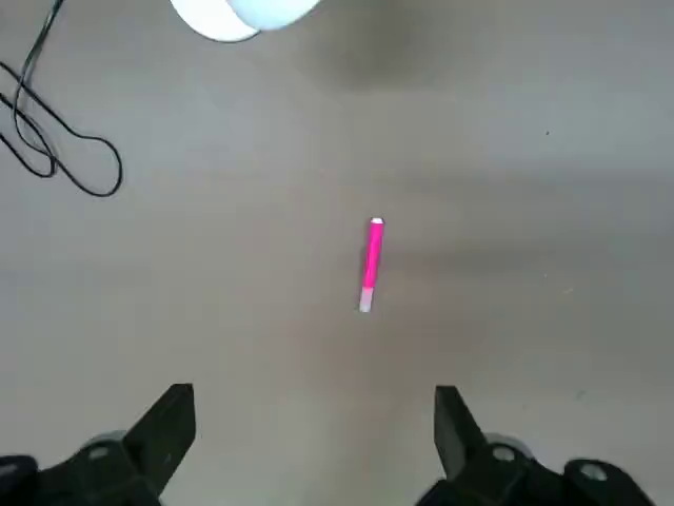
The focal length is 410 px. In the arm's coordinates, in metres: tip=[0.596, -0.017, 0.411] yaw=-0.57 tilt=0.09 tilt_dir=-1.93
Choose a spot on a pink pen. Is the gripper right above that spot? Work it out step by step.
Pink pen: pixel (372, 264)
Going straight down, the gripper lands at: (332, 229)
Error right in the picture ≈ 0.055 m
Error up in the picture ≈ -0.047 m
Picture right, in the arm's axes = (cos(yaw), sin(yaw)) = (cos(-0.57), sin(-0.57)) = (0.842, -0.540)
Picture up, in the arm's axes = (-sin(yaw), cos(yaw)) = (0.540, 0.842)
Move = error right · picture right + error up · picture up = 0.055 · (0.842, -0.540) + (-0.047) · (0.540, 0.842) = (0.021, -0.069) m
New position = tip + move = (0.596, -0.017) + (0.021, -0.069) = (0.617, -0.086) m
Length of the move = √(0.021² + (-0.069)²) = 0.072 m
Lined up (within 0.02 m)? 0.072 ≥ 0.02, so no
